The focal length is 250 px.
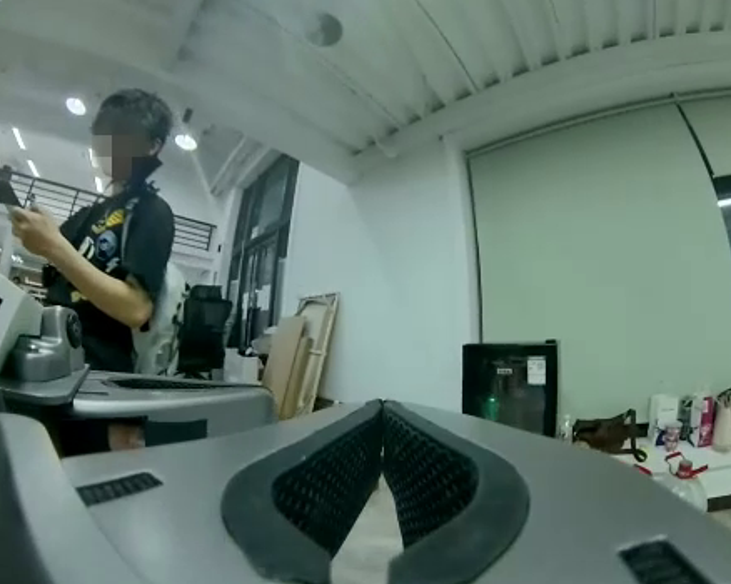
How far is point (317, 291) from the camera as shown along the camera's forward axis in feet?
9.260

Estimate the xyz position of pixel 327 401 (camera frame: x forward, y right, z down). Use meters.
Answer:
(2.487, -0.395, 1.124)

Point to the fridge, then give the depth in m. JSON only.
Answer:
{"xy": [509, 387], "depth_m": 0.893}

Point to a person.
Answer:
(117, 242)

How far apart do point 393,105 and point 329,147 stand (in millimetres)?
760

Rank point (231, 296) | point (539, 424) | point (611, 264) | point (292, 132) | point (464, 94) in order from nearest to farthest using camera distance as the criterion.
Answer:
point (539, 424), point (611, 264), point (464, 94), point (292, 132), point (231, 296)

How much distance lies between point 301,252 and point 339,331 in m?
1.276

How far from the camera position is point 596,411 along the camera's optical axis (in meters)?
1.091

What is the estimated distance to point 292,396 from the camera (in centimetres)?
232.5

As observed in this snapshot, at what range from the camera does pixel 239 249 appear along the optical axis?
5.855 metres

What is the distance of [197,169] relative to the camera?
5819 mm

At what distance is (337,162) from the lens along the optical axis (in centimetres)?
240.8

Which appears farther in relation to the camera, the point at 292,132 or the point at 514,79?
the point at 292,132

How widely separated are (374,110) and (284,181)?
319.6cm

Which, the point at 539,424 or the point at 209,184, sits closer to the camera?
the point at 539,424

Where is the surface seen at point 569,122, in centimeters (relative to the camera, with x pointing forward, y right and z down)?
(129.3, 149.8, -125.7)

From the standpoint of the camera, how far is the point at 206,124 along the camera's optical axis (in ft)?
14.592

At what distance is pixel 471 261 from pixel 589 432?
135.1 cm

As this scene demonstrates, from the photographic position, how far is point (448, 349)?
1.706 metres
